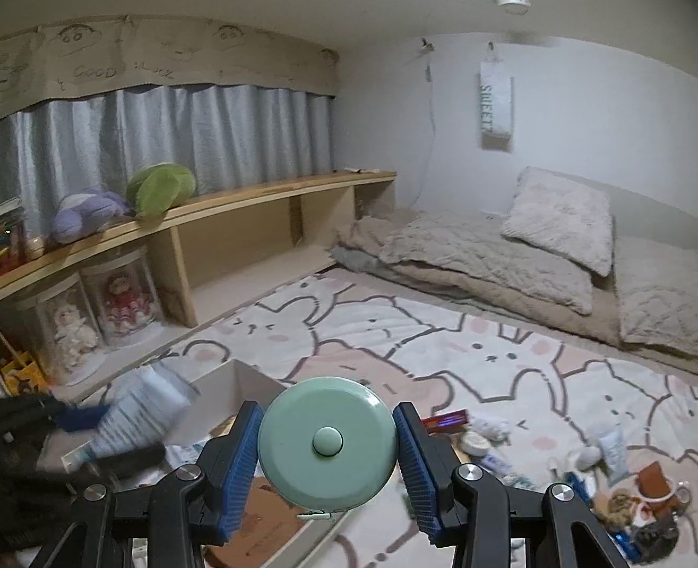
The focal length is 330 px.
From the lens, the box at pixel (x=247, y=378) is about 18.1 inches away.
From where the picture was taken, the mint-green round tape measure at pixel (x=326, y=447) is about 3.7 inches away.
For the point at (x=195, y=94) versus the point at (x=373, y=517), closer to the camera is the point at (x=373, y=517).
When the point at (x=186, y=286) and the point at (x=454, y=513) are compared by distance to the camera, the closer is the point at (x=454, y=513).
